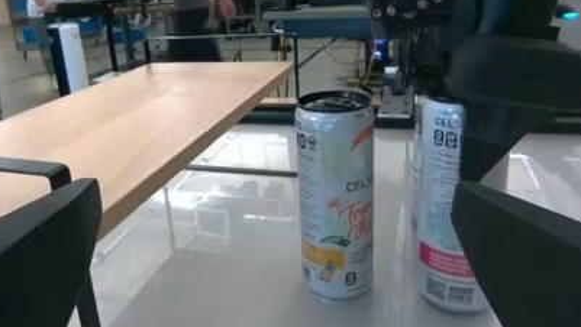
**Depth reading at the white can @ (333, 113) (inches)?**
12.8

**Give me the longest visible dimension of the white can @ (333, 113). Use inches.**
6.5

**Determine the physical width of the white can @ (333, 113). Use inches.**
2.1

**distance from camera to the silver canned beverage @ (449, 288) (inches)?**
13.3

